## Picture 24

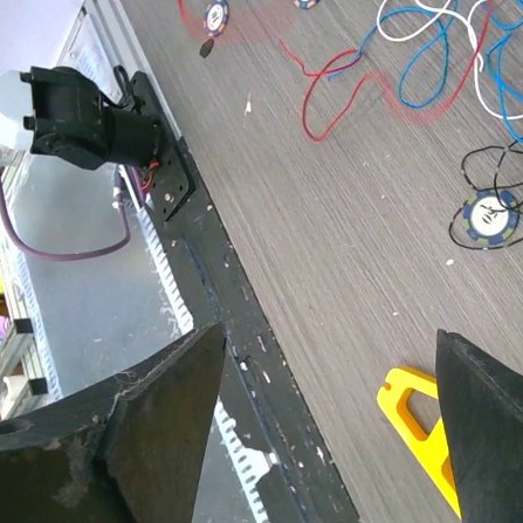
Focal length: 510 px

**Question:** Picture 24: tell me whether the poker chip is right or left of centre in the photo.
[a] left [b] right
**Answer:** [b] right

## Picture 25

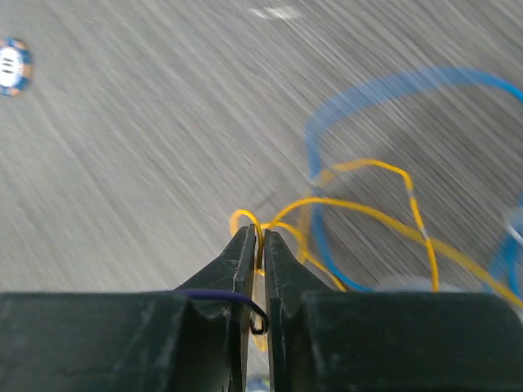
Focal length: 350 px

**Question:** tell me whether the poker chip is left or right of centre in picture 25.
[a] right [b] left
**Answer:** [b] left

